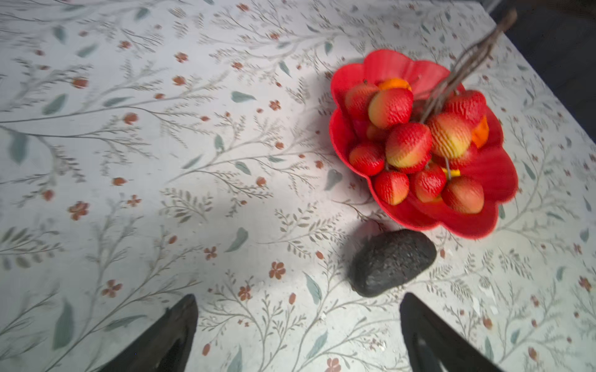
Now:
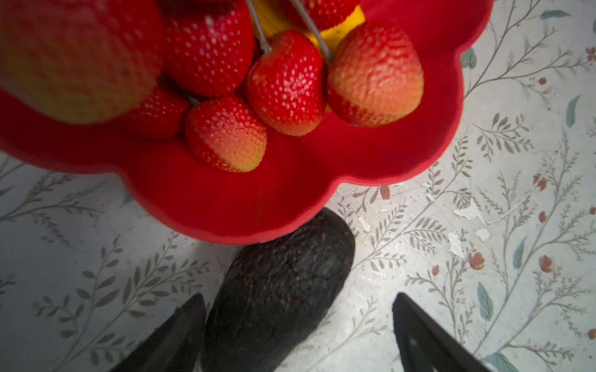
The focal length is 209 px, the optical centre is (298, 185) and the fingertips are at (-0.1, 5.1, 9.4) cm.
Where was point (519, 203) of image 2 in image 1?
[519, 305]
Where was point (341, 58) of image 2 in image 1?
[457, 182]
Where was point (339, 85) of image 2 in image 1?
[454, 189]
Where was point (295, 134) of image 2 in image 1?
[424, 199]
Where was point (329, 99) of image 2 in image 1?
[443, 194]
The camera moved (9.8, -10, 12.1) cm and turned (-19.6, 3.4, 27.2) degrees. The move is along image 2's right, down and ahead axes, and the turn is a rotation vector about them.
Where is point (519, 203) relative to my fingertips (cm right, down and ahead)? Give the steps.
Same point in image 1: (519, 305)
Lens distortion: small, but non-square pixels can throw off triangulation
Estimated depth ≈ 15.6 cm
Right of the camera = (x - centre x) · depth / focal length = (519 - 298) · 15.6 / 209 = 16.5 cm
Down from the camera = (y - centre y) · depth / focal length = (203 - 185) · 15.6 / 209 = 1.3 cm
From the fingertips = (right, down, depth) - fingertips = (16.5, 1.3, 15.6) - (-0.1, 5.1, 9.4) = (16.6, -3.8, 6.2) cm
Between the fingers? no
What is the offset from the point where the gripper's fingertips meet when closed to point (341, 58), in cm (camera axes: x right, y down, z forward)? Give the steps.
Same point in image 1: (457, 182)
Lens distortion: small
With the camera's turn undone = (457, 182) rotated by (19.6, -3.4, -27.2) degrees = (420, 33)
Disparity in x = 420 - 341 = 79 px
Pixels from centre = 420 - 298 = 122 px
Depth = (focal length · move right - pixels from centre · move ahead) / disparity = (209 · 9.8 - 122 · 12.1) / 79 = (2048.2 - 1476.2) / 79 = 572 / 79 = 7.2 cm
Right of the camera ≈ 1.5 cm
Down from the camera ≈ -4.1 cm
From the fingertips = (right, down, depth) - fingertips = (1.5, -4.1, 7.2) - (-0.1, 5.1, 9.4) = (1.6, -9.2, -2.2) cm
Between the fingers? no
